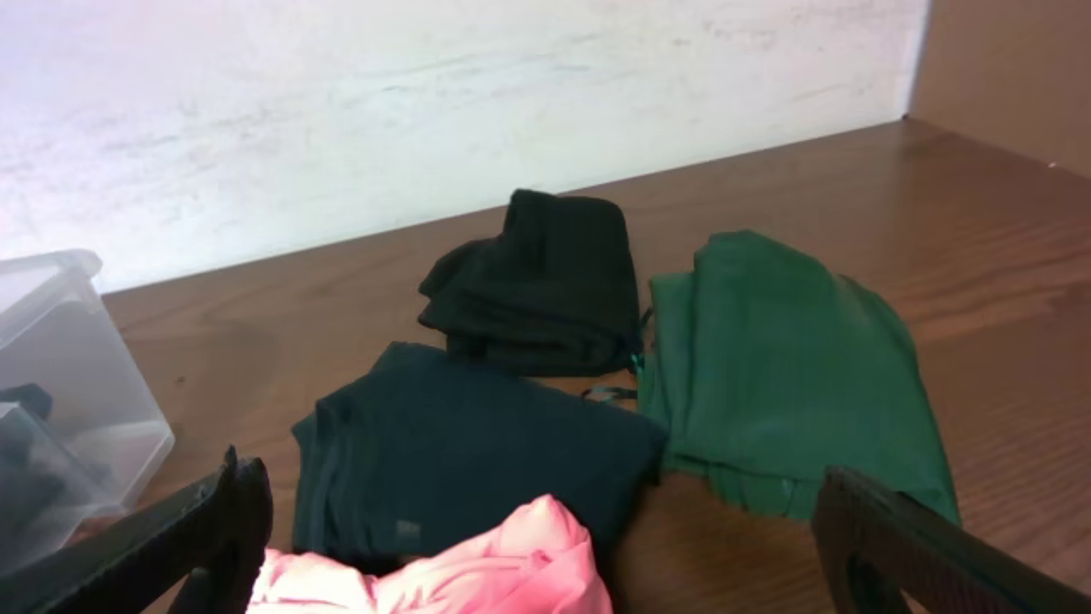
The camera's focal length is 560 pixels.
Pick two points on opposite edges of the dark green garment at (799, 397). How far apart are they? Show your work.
True size ≈ 13.8 cm
Edges: (797, 517), (802, 255)
Size in pixels = √((802 − 797)² + (517 − 255)²) = 262 px
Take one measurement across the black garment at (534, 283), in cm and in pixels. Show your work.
True size ≈ 16.2 cm
Edges: (421, 283), (634, 283)
Size in pixels = 634 − 421 = 213 px
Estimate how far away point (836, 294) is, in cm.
29.3
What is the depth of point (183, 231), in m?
0.585
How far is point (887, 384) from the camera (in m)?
0.262
